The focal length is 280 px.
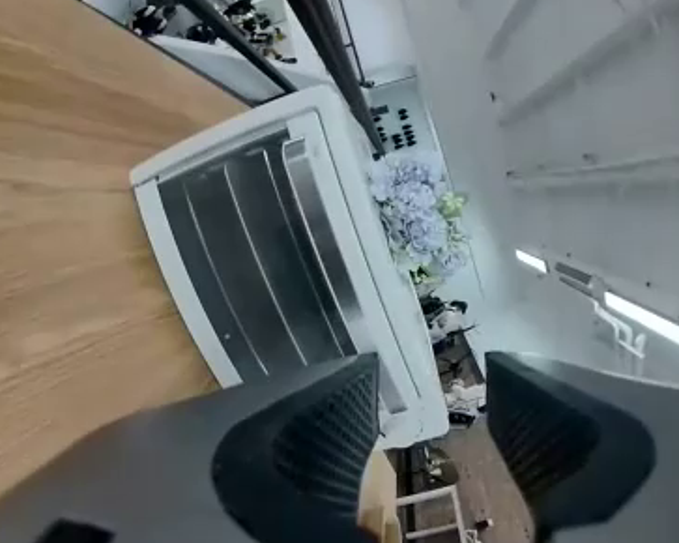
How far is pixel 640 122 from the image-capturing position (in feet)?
4.805

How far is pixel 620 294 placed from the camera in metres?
2.033

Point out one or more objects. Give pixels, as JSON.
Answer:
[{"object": "oven", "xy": [283, 272]}]

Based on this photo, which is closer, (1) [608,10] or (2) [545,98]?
(1) [608,10]

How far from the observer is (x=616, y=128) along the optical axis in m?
1.829

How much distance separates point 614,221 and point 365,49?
6.062 m

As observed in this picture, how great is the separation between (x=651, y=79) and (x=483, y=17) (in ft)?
13.599

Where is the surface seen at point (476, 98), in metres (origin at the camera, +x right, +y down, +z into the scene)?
(2.771, -3.698, 4.833)

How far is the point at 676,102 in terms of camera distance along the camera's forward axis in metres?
0.978

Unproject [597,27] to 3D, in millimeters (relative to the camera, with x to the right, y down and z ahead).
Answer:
(2565, -2533, 1435)

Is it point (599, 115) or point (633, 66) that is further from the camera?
point (599, 115)

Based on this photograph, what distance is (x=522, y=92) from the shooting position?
3533 millimetres

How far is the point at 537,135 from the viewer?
3566 millimetres

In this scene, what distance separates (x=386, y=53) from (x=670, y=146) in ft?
19.226

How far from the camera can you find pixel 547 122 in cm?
315.6

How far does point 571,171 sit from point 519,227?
9.483 feet

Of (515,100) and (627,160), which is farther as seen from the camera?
(515,100)

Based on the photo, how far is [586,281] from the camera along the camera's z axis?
2.528 meters
